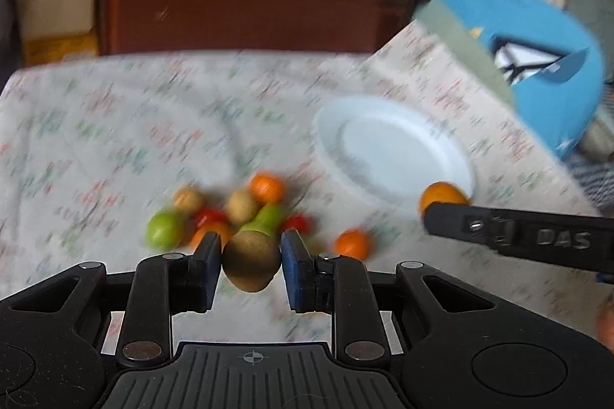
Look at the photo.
(1) how wide the orange near x=266, y=186 is? [cm]
Solution: Roughly 3.2 centimetres
(2) Need depth of the white plate near x=379, y=147 from the camera. [cm]
Solution: Roughly 43.5 centimetres
(3) Let's figure out how wide the small tan fruit near x=241, y=206 is. [cm]
Solution: Roughly 2.6 centimetres
